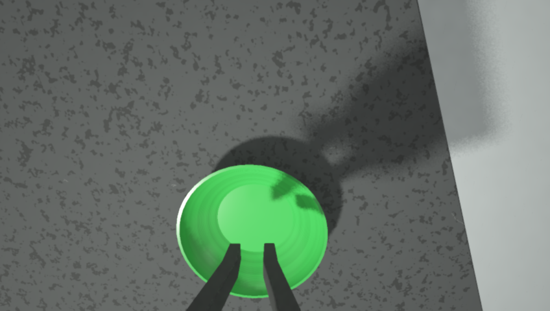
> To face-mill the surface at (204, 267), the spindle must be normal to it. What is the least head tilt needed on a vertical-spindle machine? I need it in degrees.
58°
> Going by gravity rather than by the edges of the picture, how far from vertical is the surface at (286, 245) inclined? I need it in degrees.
52°
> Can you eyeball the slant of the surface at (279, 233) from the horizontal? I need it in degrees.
0°
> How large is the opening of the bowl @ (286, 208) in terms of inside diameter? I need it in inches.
4.2 inches
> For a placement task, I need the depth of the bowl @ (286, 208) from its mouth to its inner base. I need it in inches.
1.0 inches
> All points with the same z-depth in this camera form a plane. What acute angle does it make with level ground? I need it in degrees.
16°
